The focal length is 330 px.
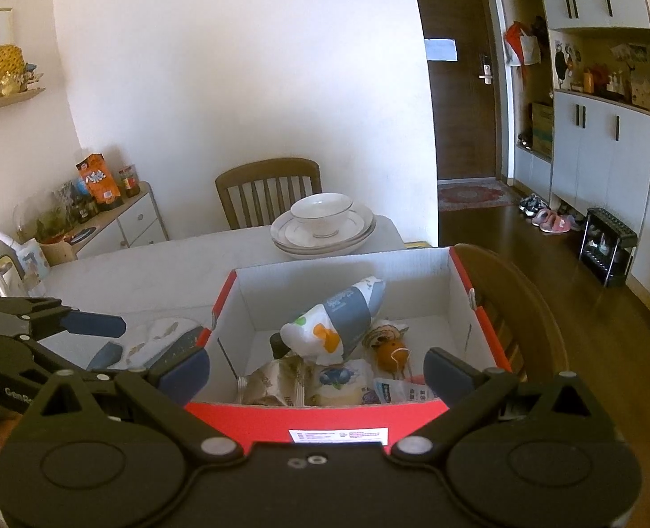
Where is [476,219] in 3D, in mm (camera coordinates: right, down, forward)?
(1116, -334, 2262)

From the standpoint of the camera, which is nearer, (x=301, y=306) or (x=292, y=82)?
(x=301, y=306)

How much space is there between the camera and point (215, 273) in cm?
62.8

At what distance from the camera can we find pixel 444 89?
245.5cm

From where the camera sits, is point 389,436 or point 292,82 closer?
point 389,436

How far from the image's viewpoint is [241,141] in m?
1.27

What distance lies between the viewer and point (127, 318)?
54.1 centimetres

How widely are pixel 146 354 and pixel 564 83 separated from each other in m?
2.70

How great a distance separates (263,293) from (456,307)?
24.1cm

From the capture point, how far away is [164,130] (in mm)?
1232

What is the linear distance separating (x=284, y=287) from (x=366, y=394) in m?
0.18

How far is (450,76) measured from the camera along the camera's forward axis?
2.39 meters

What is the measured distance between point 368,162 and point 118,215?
103.3cm

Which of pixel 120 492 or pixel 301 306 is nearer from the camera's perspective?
pixel 120 492

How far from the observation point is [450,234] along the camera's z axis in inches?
83.78

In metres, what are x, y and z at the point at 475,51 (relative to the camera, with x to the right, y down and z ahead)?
(1.312, -1.853, 2.250)

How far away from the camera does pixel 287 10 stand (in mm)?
991

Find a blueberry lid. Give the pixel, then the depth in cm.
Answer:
(338,380), 30.8 cm
